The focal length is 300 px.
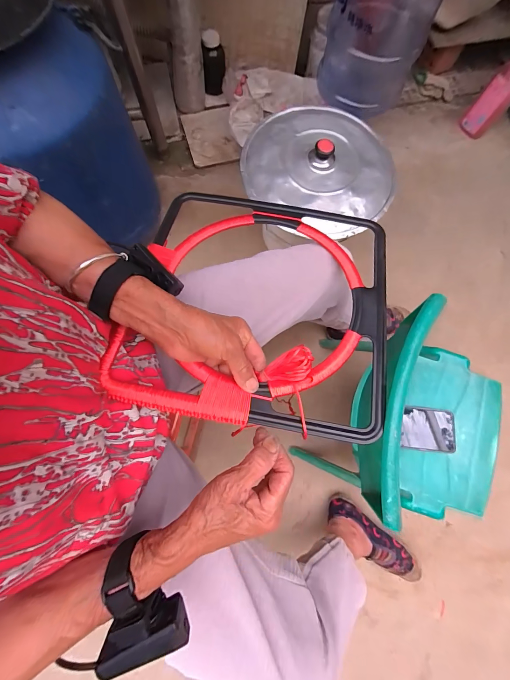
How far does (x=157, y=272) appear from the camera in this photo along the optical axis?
331 millimetres

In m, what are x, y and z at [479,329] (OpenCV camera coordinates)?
(0.661, -0.036, 0.857)

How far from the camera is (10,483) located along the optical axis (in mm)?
201

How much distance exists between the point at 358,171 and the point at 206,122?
64.2 cm

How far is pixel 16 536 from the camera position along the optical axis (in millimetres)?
211

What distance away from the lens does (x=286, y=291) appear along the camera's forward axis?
409 mm

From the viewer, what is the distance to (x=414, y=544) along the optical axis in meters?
0.79

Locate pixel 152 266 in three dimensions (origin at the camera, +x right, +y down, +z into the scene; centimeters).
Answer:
(-11.1, -8.2, 32.4)

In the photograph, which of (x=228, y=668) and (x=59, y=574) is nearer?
(x=59, y=574)

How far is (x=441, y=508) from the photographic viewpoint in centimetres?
53.8

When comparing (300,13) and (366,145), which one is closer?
(366,145)

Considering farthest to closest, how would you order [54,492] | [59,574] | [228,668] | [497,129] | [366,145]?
[497,129] → [366,145] → [228,668] → [59,574] → [54,492]

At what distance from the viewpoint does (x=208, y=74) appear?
3.254 feet

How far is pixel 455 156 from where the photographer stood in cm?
96.2

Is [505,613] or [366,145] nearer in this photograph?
[366,145]

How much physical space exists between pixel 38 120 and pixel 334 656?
86.1 cm

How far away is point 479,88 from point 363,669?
179.9 centimetres

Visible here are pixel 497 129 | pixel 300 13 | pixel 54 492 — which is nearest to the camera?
pixel 54 492

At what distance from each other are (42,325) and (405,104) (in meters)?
1.38

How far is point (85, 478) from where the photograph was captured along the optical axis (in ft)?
0.89

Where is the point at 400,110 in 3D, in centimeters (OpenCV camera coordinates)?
(52.8, -83.7, 103.6)

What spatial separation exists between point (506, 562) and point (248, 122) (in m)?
1.39

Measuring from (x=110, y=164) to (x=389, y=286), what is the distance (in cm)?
77.9
